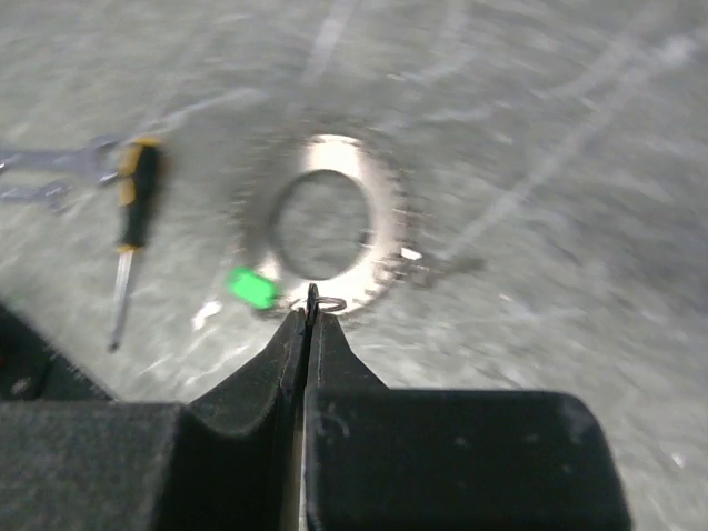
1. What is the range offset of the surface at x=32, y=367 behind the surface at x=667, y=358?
7.2 inches.
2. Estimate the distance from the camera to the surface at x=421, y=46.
14.0 inches.
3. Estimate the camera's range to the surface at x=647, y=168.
11.9 inches.
